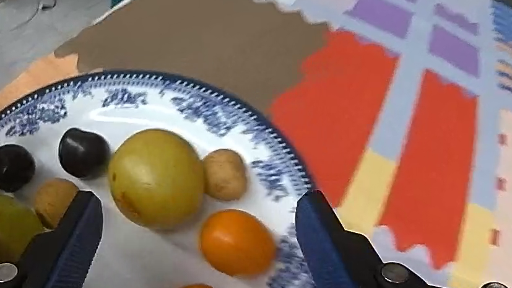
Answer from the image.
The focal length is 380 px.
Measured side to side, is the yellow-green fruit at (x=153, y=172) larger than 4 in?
no

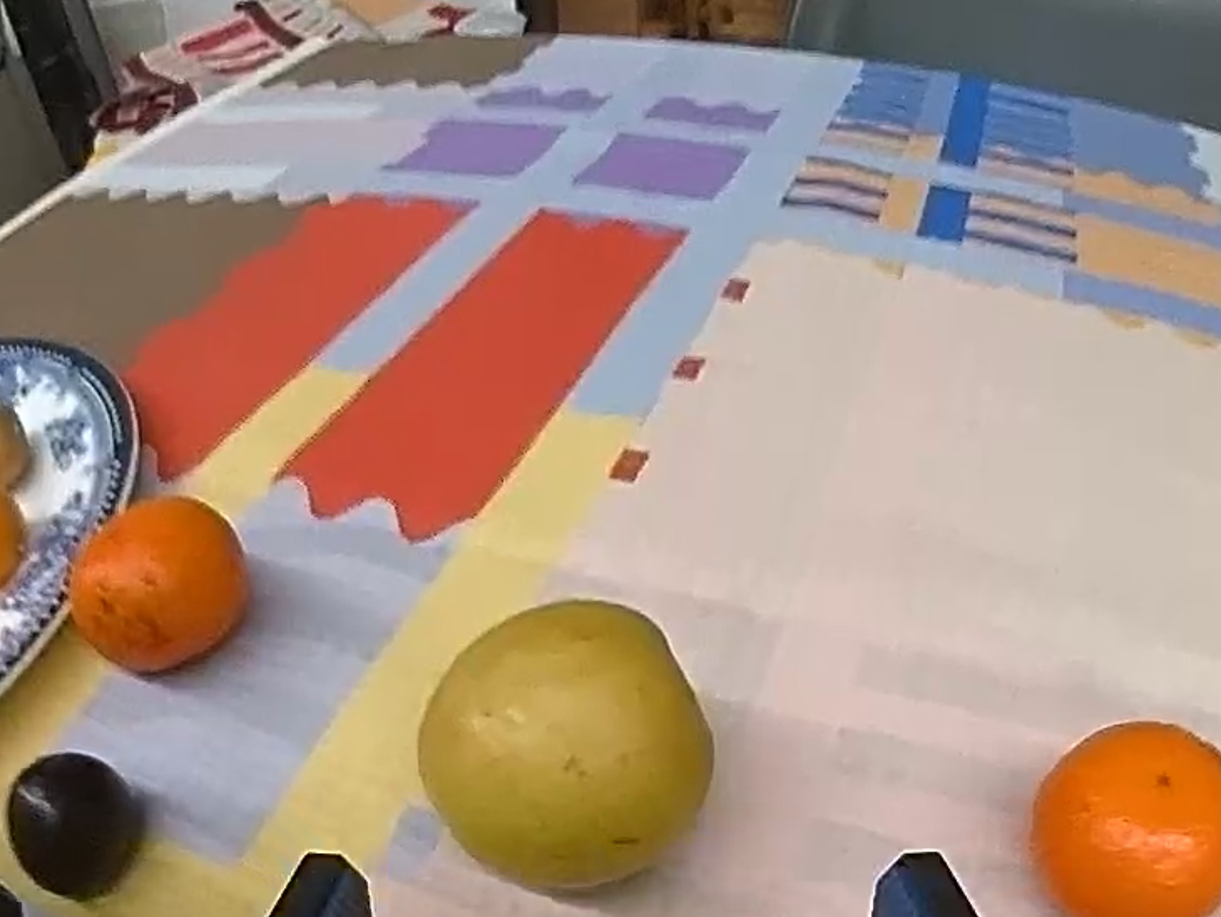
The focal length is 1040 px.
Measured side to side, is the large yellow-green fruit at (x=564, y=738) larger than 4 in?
no

